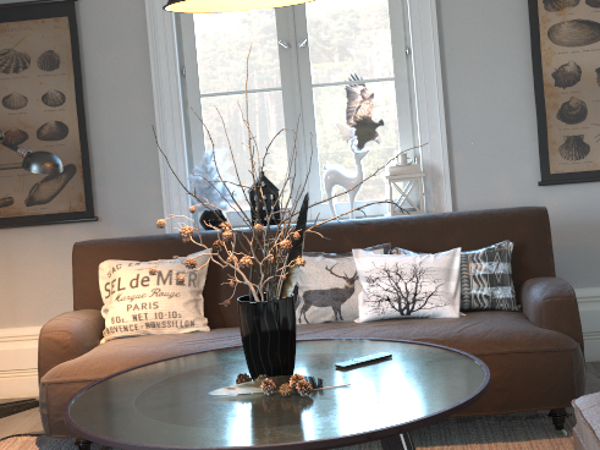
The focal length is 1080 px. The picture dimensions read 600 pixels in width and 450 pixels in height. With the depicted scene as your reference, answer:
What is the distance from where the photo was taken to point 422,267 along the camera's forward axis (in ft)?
14.8

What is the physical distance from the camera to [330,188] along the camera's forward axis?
5.24 m

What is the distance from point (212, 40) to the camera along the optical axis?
5.42m

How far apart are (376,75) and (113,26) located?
1353 millimetres

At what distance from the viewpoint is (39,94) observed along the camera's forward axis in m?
5.43

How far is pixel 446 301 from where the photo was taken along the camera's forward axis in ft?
14.6

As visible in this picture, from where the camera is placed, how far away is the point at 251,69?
17.8 ft

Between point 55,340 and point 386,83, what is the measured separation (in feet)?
6.85

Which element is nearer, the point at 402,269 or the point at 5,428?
the point at 402,269

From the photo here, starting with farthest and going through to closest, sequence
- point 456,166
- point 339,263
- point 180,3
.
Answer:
point 456,166 > point 339,263 > point 180,3

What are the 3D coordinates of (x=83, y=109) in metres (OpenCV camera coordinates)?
(-1.09, -0.58, 5.42)

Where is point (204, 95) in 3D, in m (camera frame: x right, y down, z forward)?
(-0.48, -0.65, 5.45)

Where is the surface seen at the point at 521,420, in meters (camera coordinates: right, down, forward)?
(0.89, 0.78, 4.45)

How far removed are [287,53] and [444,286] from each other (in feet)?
5.19

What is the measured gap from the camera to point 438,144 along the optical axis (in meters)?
5.33

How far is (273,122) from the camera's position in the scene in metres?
5.44

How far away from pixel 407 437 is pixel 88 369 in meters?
1.67

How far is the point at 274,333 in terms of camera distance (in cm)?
330

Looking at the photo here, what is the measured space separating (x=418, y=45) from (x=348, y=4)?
0.41m

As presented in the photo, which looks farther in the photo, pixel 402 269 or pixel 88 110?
pixel 88 110

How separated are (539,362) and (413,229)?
94 cm

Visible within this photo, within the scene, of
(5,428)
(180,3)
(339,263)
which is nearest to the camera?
(180,3)

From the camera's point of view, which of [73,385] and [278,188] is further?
[278,188]
